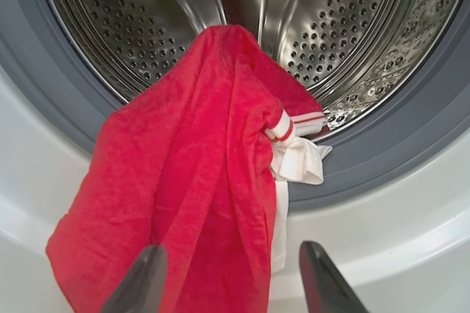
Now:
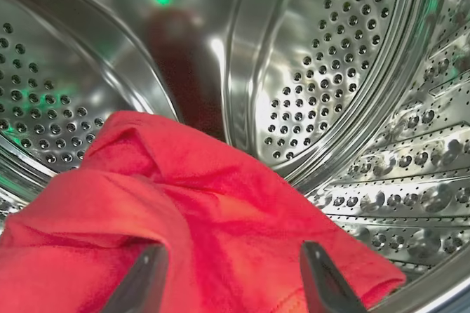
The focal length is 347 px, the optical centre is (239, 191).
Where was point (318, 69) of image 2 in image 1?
[329, 23]
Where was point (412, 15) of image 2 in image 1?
out of view
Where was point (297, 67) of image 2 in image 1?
[314, 18]
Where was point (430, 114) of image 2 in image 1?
[400, 59]
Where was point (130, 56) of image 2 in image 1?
out of view
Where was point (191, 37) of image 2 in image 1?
out of view
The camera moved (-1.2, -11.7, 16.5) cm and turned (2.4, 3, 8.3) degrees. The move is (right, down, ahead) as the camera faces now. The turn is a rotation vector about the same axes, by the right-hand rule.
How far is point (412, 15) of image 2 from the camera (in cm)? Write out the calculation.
Same point in image 1: out of view, so can't triangulate
Depth ~ 34.8 cm
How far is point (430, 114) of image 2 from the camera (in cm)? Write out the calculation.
Same point in image 1: (400, 59)
Lens distortion: small
Without the rotation = (400, 59) rotated by (-2.4, -3, -8.3) degrees = (357, 58)
Shift in x = 357 - 430 = -73 px
Pixels from centre = 357 - 239 = 118 px
Depth = (focal length * move right - pixels from centre * move ahead) / shift = (347 * (-1.2) - 118 * 16.5) / (-73) = (-416.4 - 1947) / (-73) = -2363.4 / (-73) = 32.4 cm
